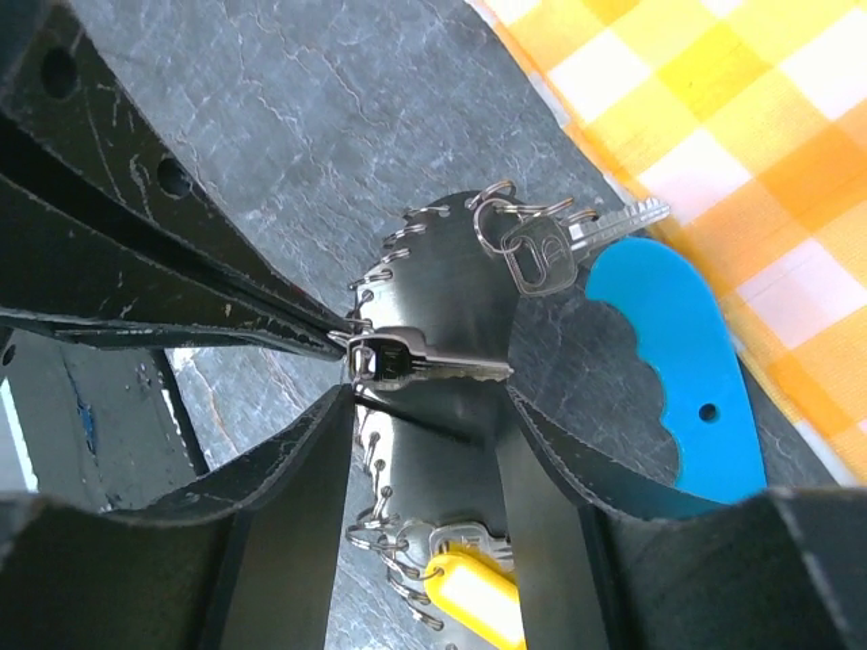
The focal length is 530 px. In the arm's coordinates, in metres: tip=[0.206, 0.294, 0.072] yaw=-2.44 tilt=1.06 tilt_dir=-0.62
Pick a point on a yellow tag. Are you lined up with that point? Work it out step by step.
Yellow tag: pixel (468, 589)
Where the gripper would land, going straight down: (451, 400)
Gap right in the picture ≈ 0.000 m
Gap up in the picture ≈ -0.060 m
Picture right, in the arm's axes = (cos(yaw), sin(yaw)) = (cos(-2.44), sin(-2.44)) = (-0.764, -0.645)
Picture up, in the arm's axes = (-sin(yaw), cos(yaw)) = (0.645, -0.764)
Move = gap right × picture right + gap up × picture up = 0.000 × (-0.764, -0.645) + (-0.060) × (0.645, -0.764) = (-0.039, 0.046) m
New position = tip + move = (0.206, 0.294) + (-0.039, 0.046) = (0.167, 0.340) m
Distance to move = √((-0.039)² + 0.046²) = 0.060 m
Lined up (within 0.02 m)? 0.060 ≥ 0.02, so no
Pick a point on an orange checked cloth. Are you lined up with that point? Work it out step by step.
Orange checked cloth: pixel (718, 107)
Where the gripper would land, going straight down: (451, 400)
Gap right in the picture ≈ 0.085 m
Gap up in the picture ≈ 0.094 m
Picture right, in the arm's axes = (cos(yaw), sin(yaw)) = (cos(-2.44), sin(-2.44)) = (-0.764, -0.645)
Picture up, in the arm's axes = (-sin(yaw), cos(yaw)) = (0.645, -0.764)
Move = gap right × picture right + gap up × picture up = 0.085 × (-0.764, -0.645) + 0.094 × (0.645, -0.764) = (-0.004, -0.127) m
New position = tip + move = (0.206, 0.294) + (-0.004, -0.127) = (0.202, 0.167) m
Distance to move = √((-0.004)² + (-0.127)²) = 0.127 m
Lined up (within 0.02 m)? 0.127 ≥ 0.02, so no
